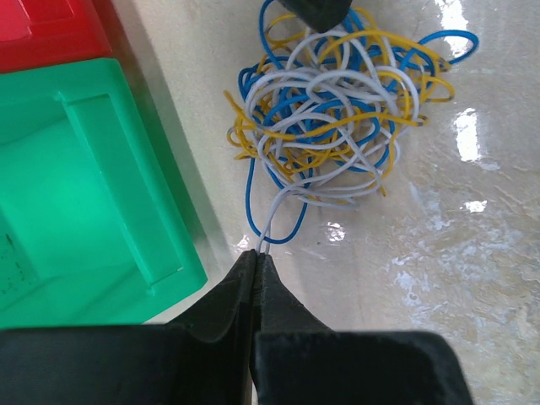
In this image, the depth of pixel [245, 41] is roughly 6.1 in.
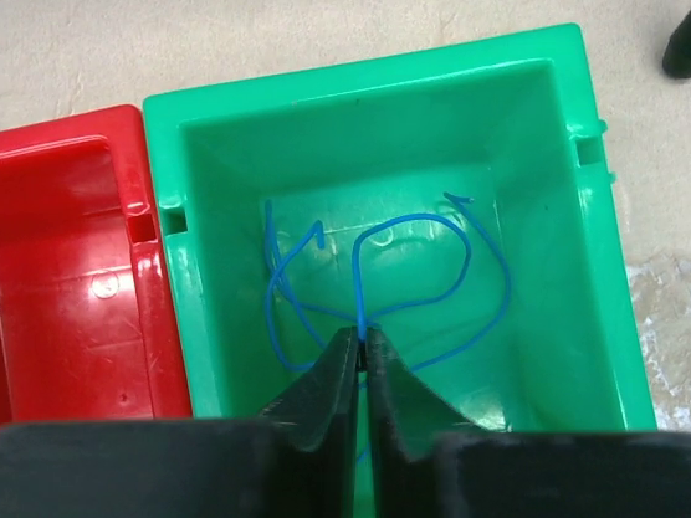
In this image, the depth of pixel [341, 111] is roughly 5.5 in.
